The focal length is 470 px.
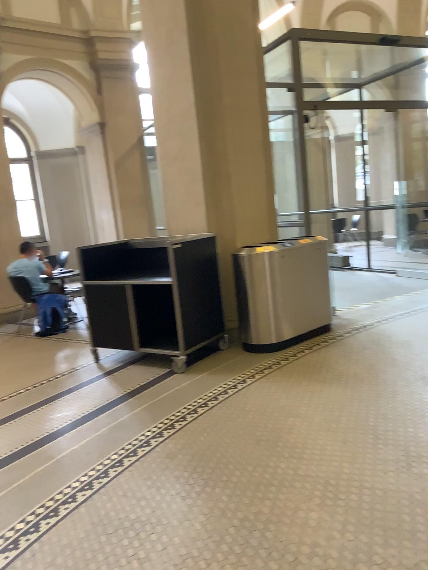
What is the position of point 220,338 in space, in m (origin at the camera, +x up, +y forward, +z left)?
(-0.56, 4.85, -0.06)

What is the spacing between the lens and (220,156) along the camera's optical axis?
4.84 m

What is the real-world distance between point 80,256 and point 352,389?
2.93m

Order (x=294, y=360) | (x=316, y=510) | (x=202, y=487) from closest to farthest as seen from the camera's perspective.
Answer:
(x=316, y=510) < (x=202, y=487) < (x=294, y=360)

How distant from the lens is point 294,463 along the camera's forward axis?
2.58 m

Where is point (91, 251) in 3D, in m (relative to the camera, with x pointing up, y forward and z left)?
(0.32, 4.79, 1.25)

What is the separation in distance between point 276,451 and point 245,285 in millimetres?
2029

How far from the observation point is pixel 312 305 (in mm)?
4770

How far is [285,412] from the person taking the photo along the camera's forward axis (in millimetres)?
3219

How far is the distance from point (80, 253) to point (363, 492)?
3532mm

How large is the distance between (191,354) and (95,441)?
1.57 meters

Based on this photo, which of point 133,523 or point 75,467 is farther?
point 75,467

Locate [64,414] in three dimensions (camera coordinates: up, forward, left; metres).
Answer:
(-0.98, 3.56, 1.13)

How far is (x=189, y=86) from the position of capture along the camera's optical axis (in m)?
4.75

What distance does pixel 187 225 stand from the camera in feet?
16.2

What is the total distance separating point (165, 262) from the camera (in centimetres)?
434

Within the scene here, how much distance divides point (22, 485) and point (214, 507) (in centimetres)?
112

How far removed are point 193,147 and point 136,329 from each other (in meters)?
1.96

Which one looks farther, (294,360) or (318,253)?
(318,253)

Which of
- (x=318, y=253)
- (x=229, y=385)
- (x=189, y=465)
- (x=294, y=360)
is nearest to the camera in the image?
(x=189, y=465)

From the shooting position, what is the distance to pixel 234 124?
4.91m

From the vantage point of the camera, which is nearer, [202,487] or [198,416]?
[202,487]

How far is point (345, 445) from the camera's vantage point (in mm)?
2705
